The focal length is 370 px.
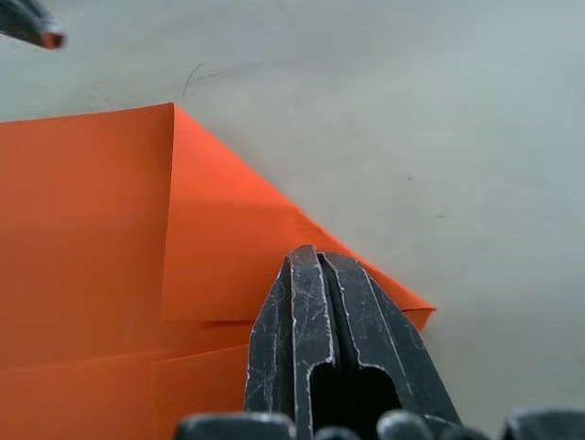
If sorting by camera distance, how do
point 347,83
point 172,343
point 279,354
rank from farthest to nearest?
point 347,83 → point 172,343 → point 279,354

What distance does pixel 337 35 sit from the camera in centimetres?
16.2

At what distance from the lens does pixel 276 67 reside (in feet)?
0.54

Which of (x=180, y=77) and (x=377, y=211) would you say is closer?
(x=377, y=211)

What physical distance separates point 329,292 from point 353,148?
0.07 m

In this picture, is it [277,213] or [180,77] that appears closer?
[277,213]

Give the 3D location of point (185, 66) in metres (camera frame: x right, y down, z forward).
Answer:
(-0.051, -0.073, 0.174)

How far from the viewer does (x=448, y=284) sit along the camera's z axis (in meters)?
0.10

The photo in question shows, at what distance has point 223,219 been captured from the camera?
0.10m

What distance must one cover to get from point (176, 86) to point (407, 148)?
0.358 ft

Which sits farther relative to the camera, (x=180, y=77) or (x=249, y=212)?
(x=180, y=77)

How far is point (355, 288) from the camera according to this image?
0.07m

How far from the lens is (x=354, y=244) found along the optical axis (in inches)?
4.50

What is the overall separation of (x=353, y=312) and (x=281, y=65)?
0.426ft

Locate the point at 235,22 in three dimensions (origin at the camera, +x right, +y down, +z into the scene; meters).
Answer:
(-0.028, -0.098, 0.180)

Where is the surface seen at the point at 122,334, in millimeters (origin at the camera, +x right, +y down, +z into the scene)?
(-45, 30, 98)

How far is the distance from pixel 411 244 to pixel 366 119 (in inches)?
2.09

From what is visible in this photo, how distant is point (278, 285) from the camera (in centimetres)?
7.4

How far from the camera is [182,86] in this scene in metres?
0.17

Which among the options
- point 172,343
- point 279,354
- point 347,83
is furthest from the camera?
point 347,83

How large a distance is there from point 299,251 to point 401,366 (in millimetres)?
36

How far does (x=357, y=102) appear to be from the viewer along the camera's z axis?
143 millimetres

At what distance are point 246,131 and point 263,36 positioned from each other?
0.06 metres
